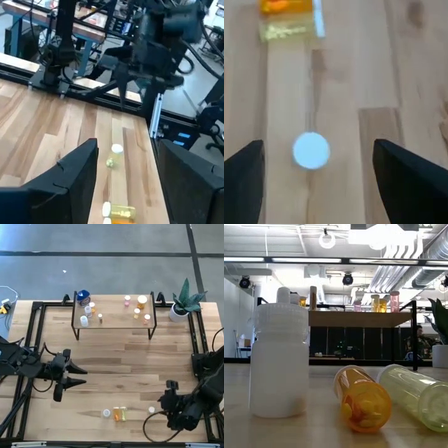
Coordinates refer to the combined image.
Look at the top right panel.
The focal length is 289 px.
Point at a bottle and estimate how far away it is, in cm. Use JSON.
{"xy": [311, 150], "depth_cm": 21.0}
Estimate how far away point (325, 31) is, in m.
0.302
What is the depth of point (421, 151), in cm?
26.6
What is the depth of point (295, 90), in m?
0.287
